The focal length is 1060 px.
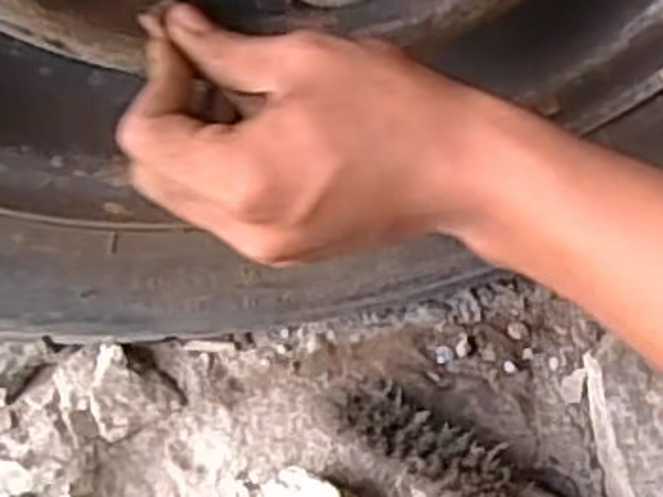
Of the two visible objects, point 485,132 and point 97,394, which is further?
point 97,394

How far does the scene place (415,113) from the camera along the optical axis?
1.165 ft

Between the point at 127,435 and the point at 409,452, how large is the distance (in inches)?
6.90

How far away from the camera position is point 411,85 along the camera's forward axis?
362 mm

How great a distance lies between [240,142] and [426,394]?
26.2 cm

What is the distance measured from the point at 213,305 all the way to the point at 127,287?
4.9 cm

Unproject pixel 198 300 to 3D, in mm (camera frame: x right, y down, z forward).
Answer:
(-66, 26, 540)

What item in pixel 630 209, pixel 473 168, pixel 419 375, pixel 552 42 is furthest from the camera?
pixel 419 375

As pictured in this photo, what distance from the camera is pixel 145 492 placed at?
59.8 centimetres

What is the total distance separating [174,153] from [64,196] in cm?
12.8

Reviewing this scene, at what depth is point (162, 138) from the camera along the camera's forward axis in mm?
367

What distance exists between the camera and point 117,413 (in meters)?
0.600

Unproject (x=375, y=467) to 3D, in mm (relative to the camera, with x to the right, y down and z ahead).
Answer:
(23, 113, 540)

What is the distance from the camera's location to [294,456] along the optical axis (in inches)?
22.86

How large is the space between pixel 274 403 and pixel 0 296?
0.550ft

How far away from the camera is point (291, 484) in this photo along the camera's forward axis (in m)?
0.531

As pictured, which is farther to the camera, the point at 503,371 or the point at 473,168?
the point at 503,371

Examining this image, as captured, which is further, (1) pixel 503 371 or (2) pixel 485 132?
(1) pixel 503 371

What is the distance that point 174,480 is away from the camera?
0.602 meters

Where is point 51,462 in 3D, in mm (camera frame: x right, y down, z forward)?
(-151, 117, 593)

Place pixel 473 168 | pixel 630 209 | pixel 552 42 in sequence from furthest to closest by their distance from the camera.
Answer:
pixel 552 42
pixel 473 168
pixel 630 209

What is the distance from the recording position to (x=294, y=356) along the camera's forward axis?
615 millimetres

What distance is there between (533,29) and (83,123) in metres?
0.206
